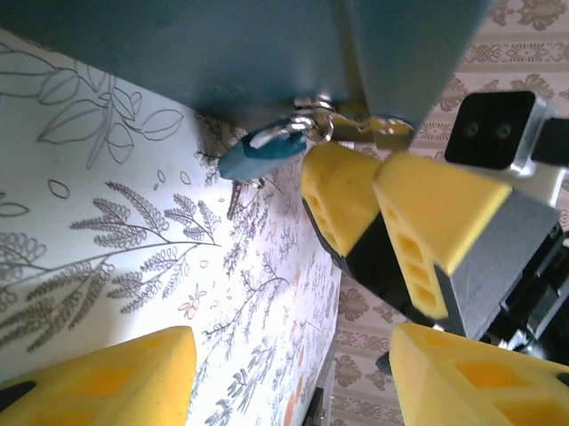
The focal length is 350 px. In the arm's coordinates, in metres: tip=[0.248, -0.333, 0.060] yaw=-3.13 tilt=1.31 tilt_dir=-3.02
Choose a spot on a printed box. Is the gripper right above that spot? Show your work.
Printed box: at (268, 53)
Going straight down, the gripper lands at: (148, 315)
Error right in the image ≈ -0.001 m
Error up in the image ≈ 0.071 m
Image right, in the arm's axes = (cos(yaw), sin(yaw)) = (cos(-3.13), sin(-3.13)) = (-1.000, -0.012)
Image up, in the arm's axes = (-sin(yaw), cos(yaw)) = (0.012, -1.000)
Move = error right * image right + error up * image up = -0.001 * (-1.000, -0.012) + 0.071 * (0.012, -1.000) = (0.002, -0.071) m
New position = tip + move = (0.248, -0.333) + (0.002, -0.071) = (0.250, -0.404) m
Length of the move = sqrt(0.002^2 + (-0.071)^2) = 0.071 m
Lined up (within 0.02 m)? 0.071 >= 0.02, so no
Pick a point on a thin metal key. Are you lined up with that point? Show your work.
Thin metal key: at (233, 198)
Going straight down, the gripper lands at: (148, 315)
Error right in the image ≈ 0.063 m
Error up in the image ≈ 0.019 m
Image right, in the arm's axes = (cos(yaw), sin(yaw)) = (cos(-3.13), sin(-3.13)) = (-1.000, -0.012)
Image up, in the arm's axes = (-sin(yaw), cos(yaw)) = (0.012, -1.000)
Move = error right * image right + error up * image up = 0.063 * (-1.000, -0.012) + 0.019 * (0.012, -1.000) = (-0.063, -0.020) m
New position = tip + move = (0.248, -0.333) + (-0.063, -0.020) = (0.185, -0.353) m
Length of the move = sqrt((-0.063)^2 + (-0.020)^2) = 0.066 m
Lined up (within 0.02 m)? 0.066 >= 0.02, so no
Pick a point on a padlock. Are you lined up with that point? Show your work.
Padlock: at (260, 153)
Going straight down, the gripper lands at: (148, 315)
Error right in the image ≈ 0.037 m
Error up in the image ≈ 0.044 m
Image right, in the arm's axes = (cos(yaw), sin(yaw)) = (cos(-3.13), sin(-3.13)) = (-1.000, -0.012)
Image up, in the arm's axes = (-sin(yaw), cos(yaw)) = (0.012, -1.000)
Move = error right * image right + error up * image up = 0.037 * (-1.000, -0.012) + 0.044 * (0.012, -1.000) = (-0.036, -0.044) m
New position = tip + move = (0.248, -0.333) + (-0.036, -0.044) = (0.212, -0.377) m
Length of the move = sqrt((-0.036)^2 + (-0.044)^2) = 0.057 m
Lined up (within 0.02 m)? 0.057 >= 0.02, so no
